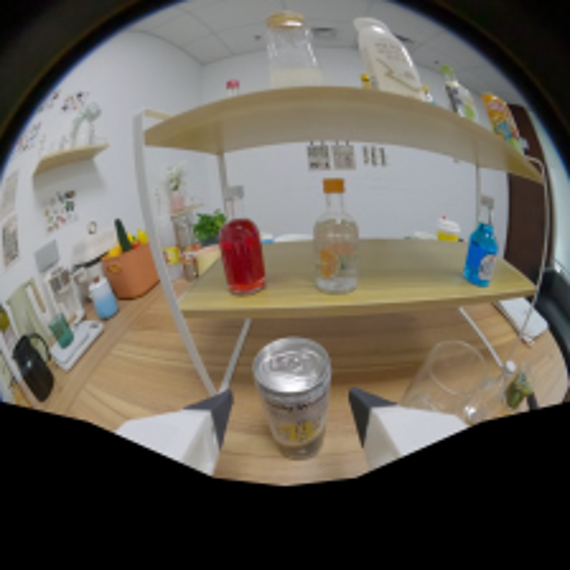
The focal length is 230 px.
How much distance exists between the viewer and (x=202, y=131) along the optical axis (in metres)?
0.150

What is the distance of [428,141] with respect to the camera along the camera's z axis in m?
0.185

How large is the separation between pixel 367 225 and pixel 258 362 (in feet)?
6.585

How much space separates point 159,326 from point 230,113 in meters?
0.463

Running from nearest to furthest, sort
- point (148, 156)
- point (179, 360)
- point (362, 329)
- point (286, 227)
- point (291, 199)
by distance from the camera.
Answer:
point (179, 360) < point (362, 329) < point (148, 156) < point (291, 199) < point (286, 227)

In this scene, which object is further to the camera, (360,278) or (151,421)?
(360,278)

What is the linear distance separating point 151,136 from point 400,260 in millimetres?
297

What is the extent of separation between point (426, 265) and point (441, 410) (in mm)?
176

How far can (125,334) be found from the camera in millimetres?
420

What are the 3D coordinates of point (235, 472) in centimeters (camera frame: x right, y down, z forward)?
(-5.5, 20.6, 17.5)

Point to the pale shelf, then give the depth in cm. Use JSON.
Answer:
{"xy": [382, 296], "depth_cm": 18.1}

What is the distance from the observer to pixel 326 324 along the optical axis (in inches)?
16.19

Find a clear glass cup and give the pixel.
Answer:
[456,380]

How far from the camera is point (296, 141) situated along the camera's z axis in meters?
0.271

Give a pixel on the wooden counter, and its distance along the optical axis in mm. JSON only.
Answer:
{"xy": [141, 370], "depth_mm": 321}

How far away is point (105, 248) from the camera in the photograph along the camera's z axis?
0.568m

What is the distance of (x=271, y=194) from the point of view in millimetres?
1852

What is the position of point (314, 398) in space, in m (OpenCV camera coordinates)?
(0.019, 0.073, 0.131)

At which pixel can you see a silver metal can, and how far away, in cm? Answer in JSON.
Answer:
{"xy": [291, 395], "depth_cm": 12.6}

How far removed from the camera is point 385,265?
0.786ft

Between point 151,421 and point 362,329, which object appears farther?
point 362,329
